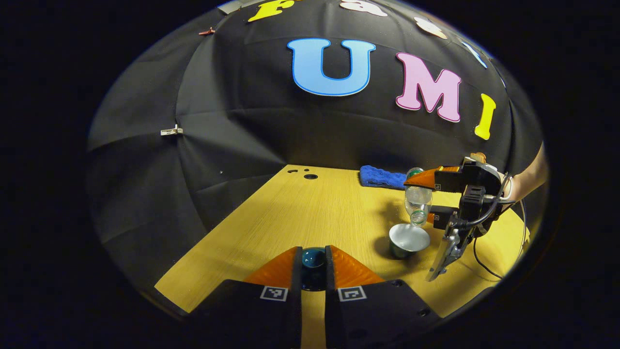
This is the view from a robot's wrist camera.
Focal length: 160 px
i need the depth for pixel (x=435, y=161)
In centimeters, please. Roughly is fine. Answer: 54cm
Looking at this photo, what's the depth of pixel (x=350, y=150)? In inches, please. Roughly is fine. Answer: 24in
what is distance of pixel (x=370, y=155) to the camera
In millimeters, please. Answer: 605mm
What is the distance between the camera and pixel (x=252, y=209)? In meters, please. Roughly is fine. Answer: 0.36m
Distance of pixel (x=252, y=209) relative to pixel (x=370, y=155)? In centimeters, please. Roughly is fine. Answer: 51cm
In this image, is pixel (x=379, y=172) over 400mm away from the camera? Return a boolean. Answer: true
